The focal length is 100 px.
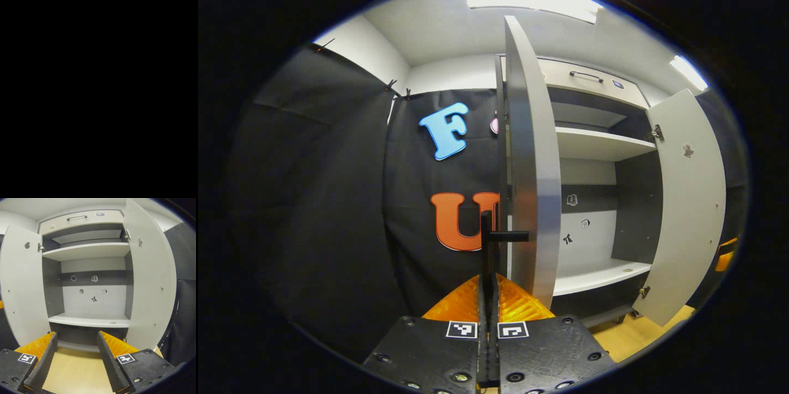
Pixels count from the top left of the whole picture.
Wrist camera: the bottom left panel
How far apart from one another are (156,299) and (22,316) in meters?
0.517

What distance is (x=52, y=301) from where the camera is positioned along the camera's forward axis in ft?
1.968

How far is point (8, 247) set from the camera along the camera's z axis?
0.661 feet

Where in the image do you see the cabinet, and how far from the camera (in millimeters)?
(90, 318), 620 millimeters

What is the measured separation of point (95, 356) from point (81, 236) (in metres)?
1.057

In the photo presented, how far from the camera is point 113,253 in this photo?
521 millimetres

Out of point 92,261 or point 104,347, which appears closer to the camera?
point 104,347

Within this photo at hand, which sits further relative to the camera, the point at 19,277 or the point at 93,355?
the point at 93,355

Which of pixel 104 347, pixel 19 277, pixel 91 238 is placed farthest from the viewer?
pixel 91 238

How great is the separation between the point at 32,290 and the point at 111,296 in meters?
0.553

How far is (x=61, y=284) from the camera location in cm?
73.0

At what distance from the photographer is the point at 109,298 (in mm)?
748

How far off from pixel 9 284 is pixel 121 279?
2.284 feet

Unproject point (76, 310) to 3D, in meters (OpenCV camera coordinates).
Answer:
(-0.176, 0.139, 0.777)

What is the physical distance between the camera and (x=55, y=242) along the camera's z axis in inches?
21.71

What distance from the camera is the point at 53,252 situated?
0.412 m

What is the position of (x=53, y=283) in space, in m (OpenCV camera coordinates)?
(-0.302, -0.103, 0.604)

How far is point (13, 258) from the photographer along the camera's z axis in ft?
0.811
